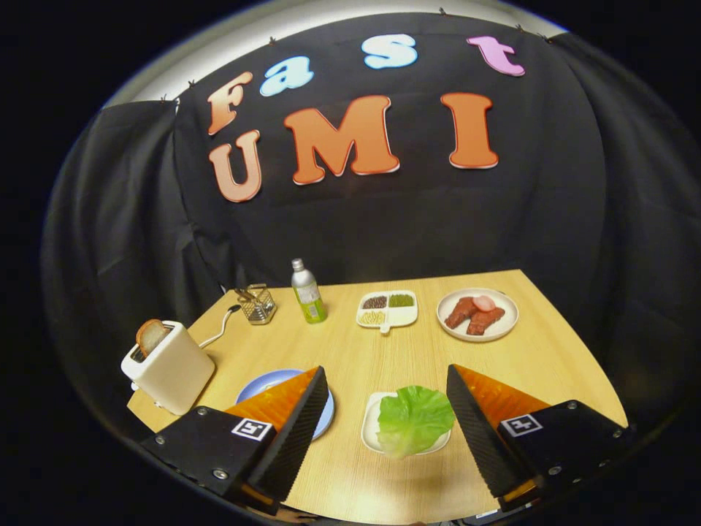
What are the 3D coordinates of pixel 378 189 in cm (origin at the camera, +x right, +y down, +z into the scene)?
(8.3, -26.8, 72.5)

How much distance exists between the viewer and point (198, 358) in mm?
435

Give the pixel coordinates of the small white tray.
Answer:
(372, 427)

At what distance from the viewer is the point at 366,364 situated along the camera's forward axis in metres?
0.453

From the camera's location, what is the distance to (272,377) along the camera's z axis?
429 millimetres

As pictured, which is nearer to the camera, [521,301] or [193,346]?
[193,346]

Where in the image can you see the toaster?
[169, 368]

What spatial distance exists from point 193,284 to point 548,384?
4.478 ft

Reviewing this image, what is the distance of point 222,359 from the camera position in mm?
532

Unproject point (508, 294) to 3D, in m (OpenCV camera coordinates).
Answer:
(0.443, 0.101, 0.566)

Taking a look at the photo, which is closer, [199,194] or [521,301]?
[521,301]

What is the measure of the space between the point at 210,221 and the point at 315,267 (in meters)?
0.592

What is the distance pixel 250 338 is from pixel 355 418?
0.411m

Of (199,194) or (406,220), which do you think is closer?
(406,220)

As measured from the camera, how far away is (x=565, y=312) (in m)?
0.693

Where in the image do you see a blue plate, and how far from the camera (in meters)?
[263, 383], 0.417 meters

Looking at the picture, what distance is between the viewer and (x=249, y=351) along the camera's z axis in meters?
0.555

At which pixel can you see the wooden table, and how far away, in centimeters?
(380,351), 48.5 centimeters

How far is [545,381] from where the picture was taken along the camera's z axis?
0.272 m

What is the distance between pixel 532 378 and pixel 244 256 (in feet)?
3.713

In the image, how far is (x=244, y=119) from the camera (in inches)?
28.20

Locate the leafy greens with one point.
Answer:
[415,418]
